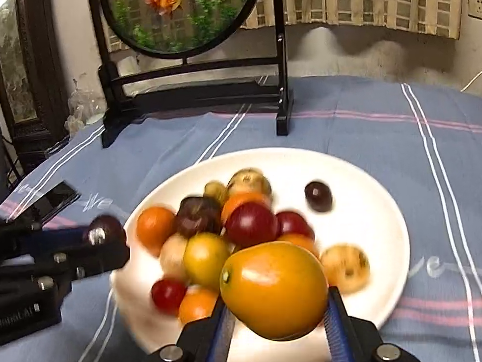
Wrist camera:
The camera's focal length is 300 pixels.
Input: I'd like to know the width of the orange-yellow fruit.
Output: ~3.6 cm
Input: depth from camera for the white plate
Output: ~26.4 cm
Input: What is the true 3D distance from the orange-yellow fruit at (273, 289) to the white plate at (383, 203)?
Output: ~19.7 cm
Input: What's the z-distance of the orange-yellow fruit from the camera?
Output: ~9.5 cm
